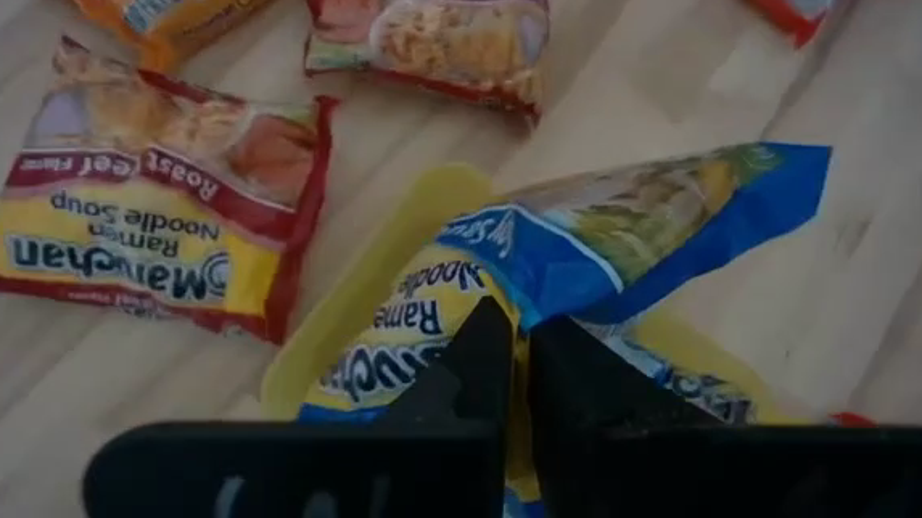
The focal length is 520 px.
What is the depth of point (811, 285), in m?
0.315
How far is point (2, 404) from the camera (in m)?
0.215
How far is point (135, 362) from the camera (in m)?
0.228
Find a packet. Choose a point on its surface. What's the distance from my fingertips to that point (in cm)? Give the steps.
Where the fingertips would meet: pixel (518, 324), depth ≈ 11.0 cm
Packet: pixel (161, 201), depth ≈ 22.1 cm
Ahead = object depth - fingertip depth = 22.1 - 11.0 = 11.1 cm
Right of the fingertips ≈ -14.2 cm
Down from the fingertips ≈ -3.3 cm
Total distance = sqrt(ahead^2 + right^2 + down^2) = sqrt(11.1^2 + (-14.2)^2 + (-3.3)^2) = 18.3 cm
